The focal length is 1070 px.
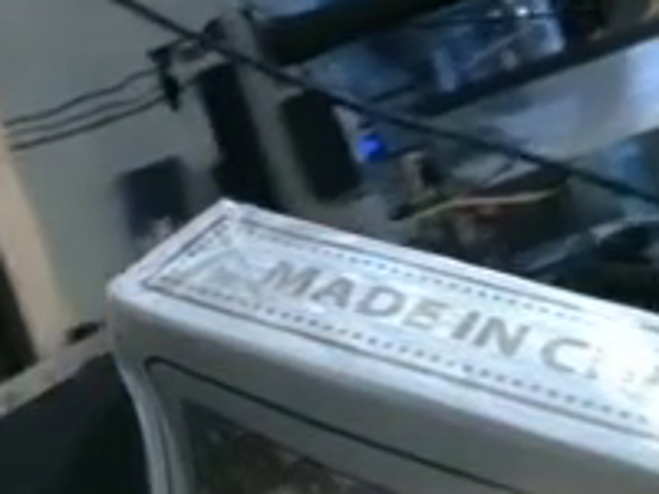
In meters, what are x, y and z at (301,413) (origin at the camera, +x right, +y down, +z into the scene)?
(-0.002, 0.013, 0.084)

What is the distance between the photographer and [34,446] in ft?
0.272

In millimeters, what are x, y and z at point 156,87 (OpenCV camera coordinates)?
(-180, -168, 1118)

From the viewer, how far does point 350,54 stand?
1111 mm

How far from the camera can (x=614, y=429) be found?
0.248ft

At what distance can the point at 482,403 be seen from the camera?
78 millimetres

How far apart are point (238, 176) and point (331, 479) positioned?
942mm

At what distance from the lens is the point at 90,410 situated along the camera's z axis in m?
0.090

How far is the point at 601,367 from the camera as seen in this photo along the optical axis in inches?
3.21

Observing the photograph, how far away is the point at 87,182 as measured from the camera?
10.284 ft

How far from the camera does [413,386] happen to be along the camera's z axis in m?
0.080

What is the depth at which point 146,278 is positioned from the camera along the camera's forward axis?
0.092m

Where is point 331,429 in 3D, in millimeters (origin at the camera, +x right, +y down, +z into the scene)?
(0, 14, 83)
